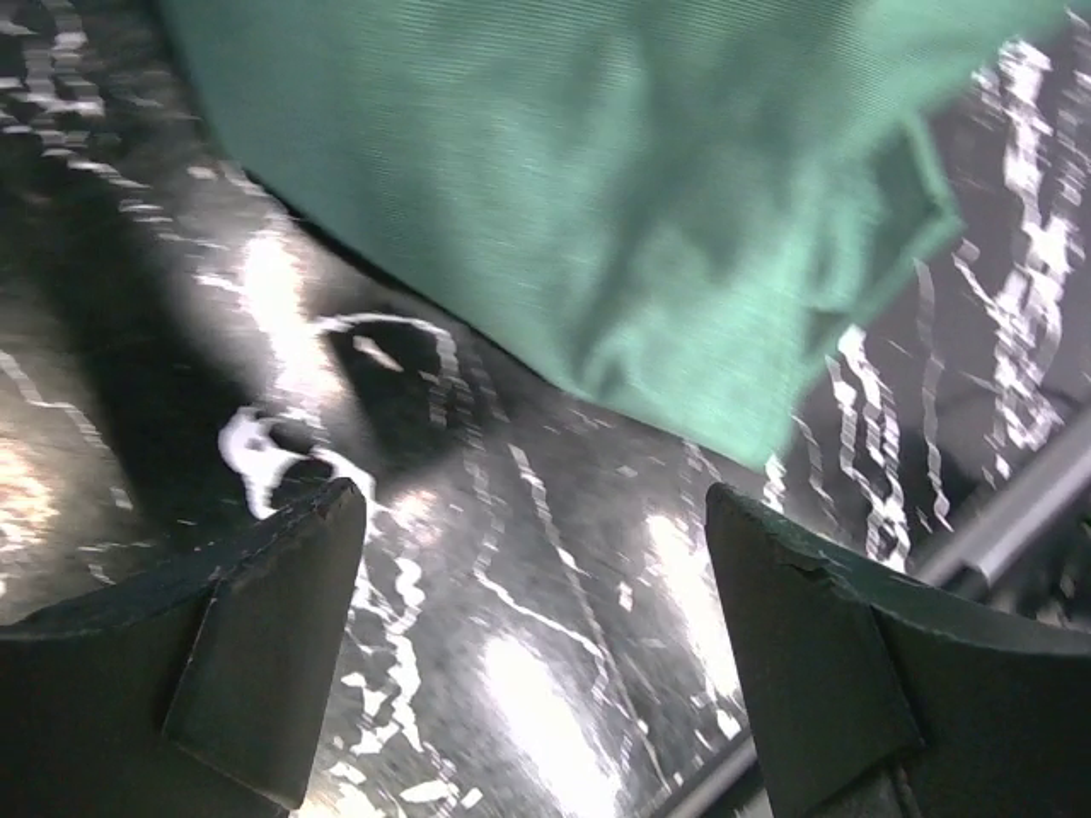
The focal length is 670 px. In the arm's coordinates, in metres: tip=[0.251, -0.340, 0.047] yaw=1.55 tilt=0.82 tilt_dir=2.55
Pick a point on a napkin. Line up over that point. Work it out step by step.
Napkin: at (597, 205)
Going straight down, the gripper lands at: (473, 462)
Error right in the picture ≈ 0.037 m
Error up in the picture ≈ 0.069 m
Picture right, in the arm's axes = (cos(yaw), sin(yaw)) = (cos(1.55), sin(1.55)) = (0.021, 1.000)
Picture up, in the arm's axes = (-sin(yaw), cos(yaw)) = (-1.000, 0.021)
Move = error right * picture right + error up * picture up = 0.037 * (0.021, 1.000) + 0.069 * (-1.000, 0.021) = (-0.068, 0.038) m
Target = tip + move = (0.251, -0.340) + (-0.068, 0.038) = (0.183, -0.302) m
Length of the move = sqrt((-0.068)^2 + 0.038^2) = 0.078 m
Already lined up (within 0.02 m)? 0.078 >= 0.02, so no
